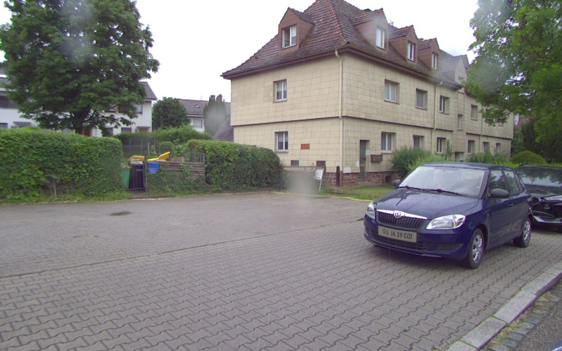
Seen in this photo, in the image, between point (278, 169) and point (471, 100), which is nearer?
point (278, 169)

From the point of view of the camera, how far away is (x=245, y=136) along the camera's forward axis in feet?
73.4

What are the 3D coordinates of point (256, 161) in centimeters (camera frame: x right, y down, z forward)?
(-113, -62, 1723)

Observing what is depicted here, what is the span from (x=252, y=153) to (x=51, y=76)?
17.3 meters

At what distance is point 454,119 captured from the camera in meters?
26.9

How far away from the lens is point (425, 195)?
583cm

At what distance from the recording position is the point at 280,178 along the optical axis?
1844 centimetres

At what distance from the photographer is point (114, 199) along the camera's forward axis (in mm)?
11778

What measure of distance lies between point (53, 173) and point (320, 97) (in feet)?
39.3

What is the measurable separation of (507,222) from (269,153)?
12785 millimetres

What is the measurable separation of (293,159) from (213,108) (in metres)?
18.9

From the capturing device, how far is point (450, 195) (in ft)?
19.2

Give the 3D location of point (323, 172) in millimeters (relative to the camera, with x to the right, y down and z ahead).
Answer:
(1840, -116, 16947)

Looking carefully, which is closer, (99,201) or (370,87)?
(99,201)

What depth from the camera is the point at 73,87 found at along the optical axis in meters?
28.2

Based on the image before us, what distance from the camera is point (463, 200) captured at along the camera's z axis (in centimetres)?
561

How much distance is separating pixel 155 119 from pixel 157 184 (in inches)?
1613

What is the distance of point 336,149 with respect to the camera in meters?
18.1

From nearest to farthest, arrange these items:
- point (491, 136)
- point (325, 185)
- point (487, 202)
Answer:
point (487, 202)
point (325, 185)
point (491, 136)

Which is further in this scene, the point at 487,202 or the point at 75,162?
the point at 75,162

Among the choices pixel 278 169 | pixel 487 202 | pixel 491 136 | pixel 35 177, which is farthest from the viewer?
pixel 491 136

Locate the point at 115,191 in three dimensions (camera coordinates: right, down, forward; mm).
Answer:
(-5543, 517, 12356)

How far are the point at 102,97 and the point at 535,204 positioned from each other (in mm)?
24809
